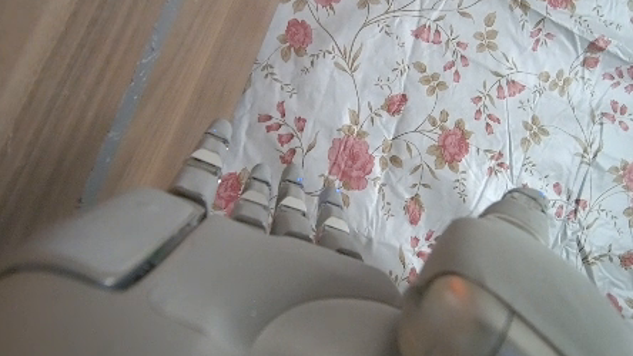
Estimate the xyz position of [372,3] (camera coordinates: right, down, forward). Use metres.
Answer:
(0.097, -0.275, 0.523)

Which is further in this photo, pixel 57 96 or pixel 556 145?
pixel 556 145

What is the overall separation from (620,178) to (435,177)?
36.1 cm

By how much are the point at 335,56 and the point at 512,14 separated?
33.1 cm

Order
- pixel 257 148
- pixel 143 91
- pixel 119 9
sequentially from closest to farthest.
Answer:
pixel 119 9 → pixel 143 91 → pixel 257 148

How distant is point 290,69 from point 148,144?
0.293 metres

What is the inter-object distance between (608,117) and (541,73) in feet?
0.486

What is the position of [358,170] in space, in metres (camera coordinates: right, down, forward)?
(0.071, -0.013, 0.521)

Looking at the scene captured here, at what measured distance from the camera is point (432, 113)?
53.8 centimetres

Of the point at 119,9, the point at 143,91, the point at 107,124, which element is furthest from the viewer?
the point at 143,91

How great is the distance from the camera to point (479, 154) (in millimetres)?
534

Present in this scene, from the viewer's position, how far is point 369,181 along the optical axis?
1.714 feet

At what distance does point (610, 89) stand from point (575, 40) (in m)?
0.112

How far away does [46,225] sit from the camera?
0.193 m

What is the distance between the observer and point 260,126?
20.10 inches

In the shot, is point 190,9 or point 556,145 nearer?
point 190,9

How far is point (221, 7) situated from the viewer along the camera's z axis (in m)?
0.305

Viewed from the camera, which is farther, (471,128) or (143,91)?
(471,128)

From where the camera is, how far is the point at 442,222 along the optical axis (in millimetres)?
529

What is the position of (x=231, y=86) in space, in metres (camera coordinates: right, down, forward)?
(-0.113, -0.115, 0.427)

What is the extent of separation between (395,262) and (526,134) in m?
0.316

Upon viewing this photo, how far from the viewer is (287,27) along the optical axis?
0.513 m

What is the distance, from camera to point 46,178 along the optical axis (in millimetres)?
179
